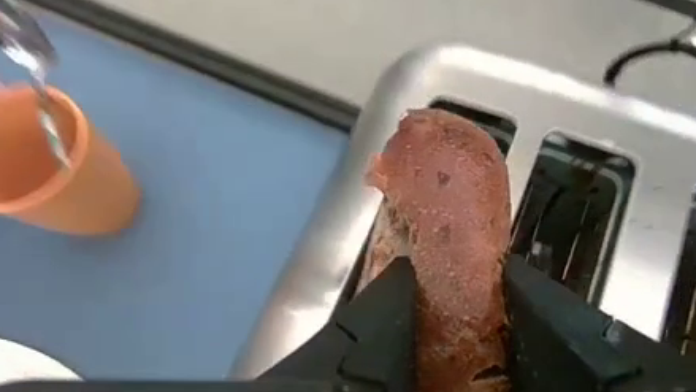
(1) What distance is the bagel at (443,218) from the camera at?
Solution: 0.10m
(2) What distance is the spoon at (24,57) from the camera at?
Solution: 0.30m
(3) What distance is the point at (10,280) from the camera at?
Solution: 0.38m
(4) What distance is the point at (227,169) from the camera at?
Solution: 0.40m
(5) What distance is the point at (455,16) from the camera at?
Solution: 1.50m
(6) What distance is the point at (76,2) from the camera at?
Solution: 0.46m
